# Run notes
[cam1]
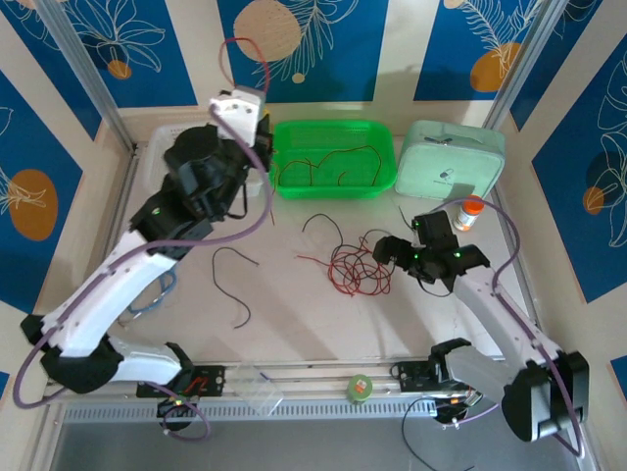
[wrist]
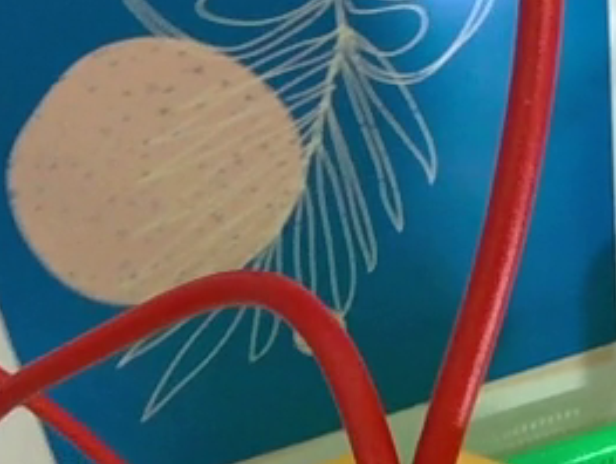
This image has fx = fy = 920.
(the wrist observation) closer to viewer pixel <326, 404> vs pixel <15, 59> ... Pixel <15, 59>
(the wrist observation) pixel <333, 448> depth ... 68.8 cm
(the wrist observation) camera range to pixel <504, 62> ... 58.0 cm
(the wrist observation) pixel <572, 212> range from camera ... 64.2 cm
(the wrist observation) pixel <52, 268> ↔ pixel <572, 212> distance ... 34.9 cm
